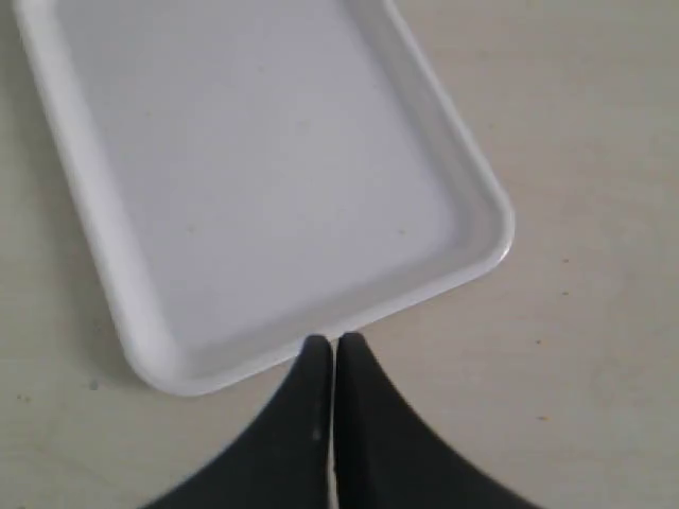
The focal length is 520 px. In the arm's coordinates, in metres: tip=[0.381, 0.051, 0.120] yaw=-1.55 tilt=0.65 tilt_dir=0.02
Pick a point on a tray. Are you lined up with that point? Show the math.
Tray: pixel (281, 180)
Spot straight below the gripper: (329, 380)
Offset right in the picture ≈ -0.027 m
Offset up in the picture ≈ 0.102 m
Picture right, in the arm's axes = (cos(yaw), sin(yaw)) = (cos(-1.55), sin(-1.55)) = (0.021, -1.000)
Picture up, in the arm's axes = (-sin(yaw), cos(yaw)) = (1.000, 0.021)
Move = offset right * picture right + offset up * picture up = -0.027 * (0.021, -1.000) + 0.102 * (1.000, 0.021) = (0.101, 0.029) m
New position = tip + move = (0.381, 0.051) + (0.101, 0.029) = (0.482, 0.080) m
Length of the move = sqrt(0.101^2 + 0.029^2) = 0.105 m
Lined up (within 0.02 m)? 0.105 >= 0.02, so no
